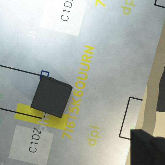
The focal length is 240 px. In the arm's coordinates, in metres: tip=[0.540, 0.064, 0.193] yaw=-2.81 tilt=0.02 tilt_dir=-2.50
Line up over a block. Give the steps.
Block: pixel (51, 96)
Spot straight below the gripper: (54, 103)
Gap right in the picture ≈ -0.003 m
Gap up in the picture ≈ 0.009 m
Picture right, in the arm's axes = (cos(yaw), sin(yaw)) = (cos(-2.81), sin(-2.81)) = (-0.946, -0.326)
Picture up, in the arm's axes = (-sin(yaw), cos(yaw)) = (0.326, -0.946)
Move = gap right × picture right + gap up × picture up = -0.003 × (-0.946, -0.326) + 0.009 × (0.326, -0.946) = (0.006, -0.008) m
New position = tip + move = (0.540, 0.064) + (0.006, -0.008) = (0.546, 0.056) m
Length of the move = √(0.006² + (-0.008)²) = 0.010 m
Lined up already (within 0.02 m)? 0.010 < 0.02, so yes
